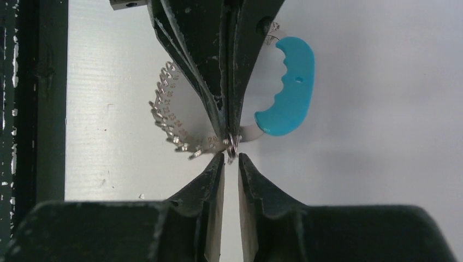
The glossy blue plastic segment: left or right of the hand? Answer: right
Could you estimate how far the glossy blue plastic segment is from the camera? Use millimetres. Digits only. Answer: 168
